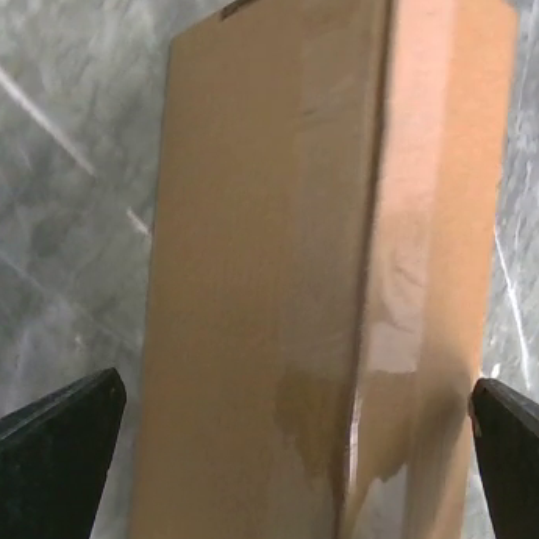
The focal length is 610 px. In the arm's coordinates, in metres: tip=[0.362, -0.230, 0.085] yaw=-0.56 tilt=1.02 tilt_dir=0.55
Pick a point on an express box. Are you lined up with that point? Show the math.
Express box: at (321, 328)
Where the gripper would land if lowered vertically: (293, 389)
Offset right in the image ≈ -0.003 m
Offset up in the image ≈ 0.016 m
Image right, in the arm's axes = (cos(yaw), sin(yaw)) = (cos(-0.56), sin(-0.56)) = (0.847, -0.531)
Image up, in the arm's axes = (-sin(yaw), cos(yaw)) = (0.531, 0.847)
Move = offset right * image right + offset up * image up = -0.003 * (0.847, -0.531) + 0.016 * (0.531, 0.847) = (0.006, 0.015) m
Goal = tip + move = (0.362, -0.230) + (0.006, 0.015) = (0.368, -0.215) m
Length of the move = sqrt(0.006^2 + 0.015^2) = 0.016 m
Lined up (within 0.02 m)? 0.016 < 0.02, so yes
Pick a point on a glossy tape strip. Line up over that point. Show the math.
Glossy tape strip: at (405, 297)
Where the gripper would land if lowered vertically: (293, 389)
Offset right in the image ≈ 0.012 m
Offset up in the image ≈ 0.023 m
Image right, in the arm's axes = (cos(yaw), sin(yaw)) = (cos(-0.56), sin(-0.56)) = (0.847, -0.531)
Image up, in the arm's axes = (-sin(yaw), cos(yaw)) = (0.531, 0.847)
Move = offset right * image right + offset up * image up = 0.012 * (0.847, -0.531) + 0.023 * (0.531, 0.847) = (0.022, 0.013) m
Goal = tip + move = (0.362, -0.230) + (0.022, 0.013) = (0.384, -0.217) m
Length of the move = sqrt(0.022^2 + 0.013^2) = 0.026 m
Lined up before the move (within 0.02 m)? 0.026 >= 0.02, so no
